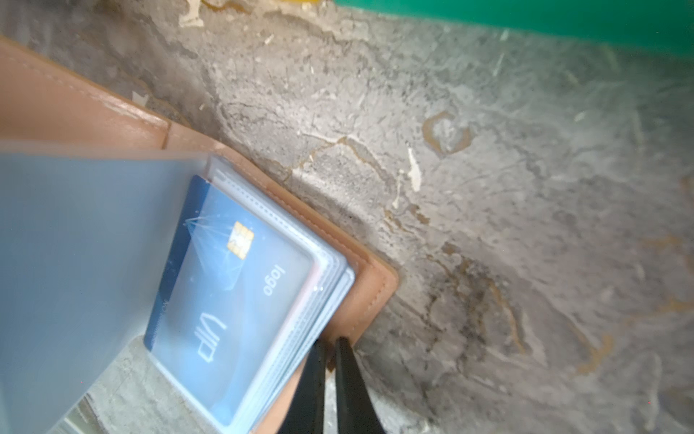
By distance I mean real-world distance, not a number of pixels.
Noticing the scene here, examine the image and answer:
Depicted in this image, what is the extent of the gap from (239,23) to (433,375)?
0.141 m

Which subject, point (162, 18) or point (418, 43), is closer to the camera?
point (418, 43)

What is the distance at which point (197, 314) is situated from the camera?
99 millimetres

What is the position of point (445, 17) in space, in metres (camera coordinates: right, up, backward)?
(0.032, 0.053, -0.070)

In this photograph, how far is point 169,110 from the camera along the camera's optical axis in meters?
0.107

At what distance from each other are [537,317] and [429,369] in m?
0.039

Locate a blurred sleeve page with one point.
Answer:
[75, 244]

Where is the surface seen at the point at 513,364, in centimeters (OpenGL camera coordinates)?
(5.9, -4.6, -7.9)

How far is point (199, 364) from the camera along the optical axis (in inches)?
4.03

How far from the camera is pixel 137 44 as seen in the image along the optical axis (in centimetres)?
10.7

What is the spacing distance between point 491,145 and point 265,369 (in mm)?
105

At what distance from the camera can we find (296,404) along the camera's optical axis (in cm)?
6.4

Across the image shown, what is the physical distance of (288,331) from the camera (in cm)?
8.7

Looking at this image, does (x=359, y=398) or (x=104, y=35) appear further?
(x=104, y=35)

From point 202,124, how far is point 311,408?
104 millimetres

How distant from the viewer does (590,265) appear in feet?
0.224

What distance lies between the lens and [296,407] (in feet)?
0.205
